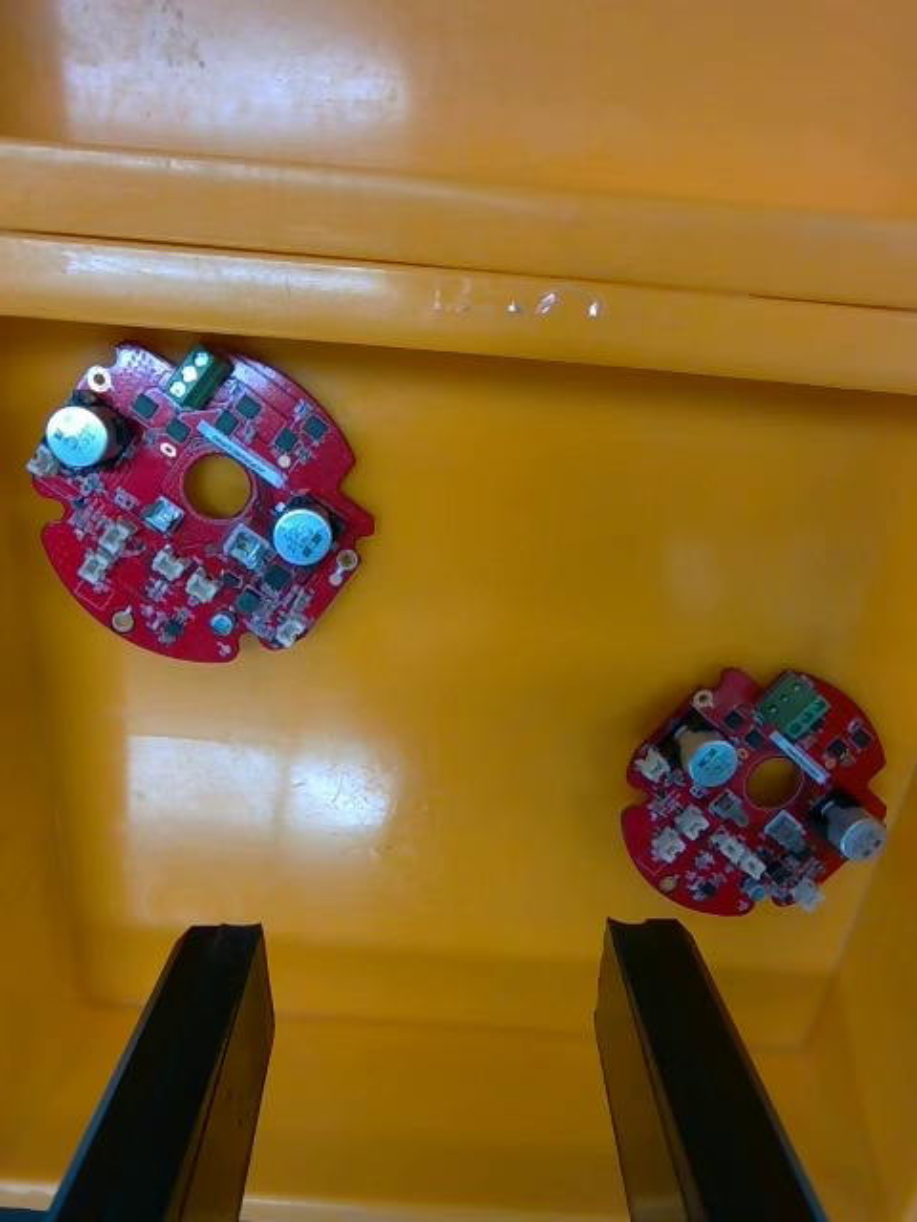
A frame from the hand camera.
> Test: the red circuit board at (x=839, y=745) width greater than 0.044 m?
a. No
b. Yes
b
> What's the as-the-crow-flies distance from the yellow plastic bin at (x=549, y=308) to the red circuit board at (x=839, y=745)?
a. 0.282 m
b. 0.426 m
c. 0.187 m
c
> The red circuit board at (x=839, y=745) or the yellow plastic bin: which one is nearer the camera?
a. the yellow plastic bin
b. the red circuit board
a
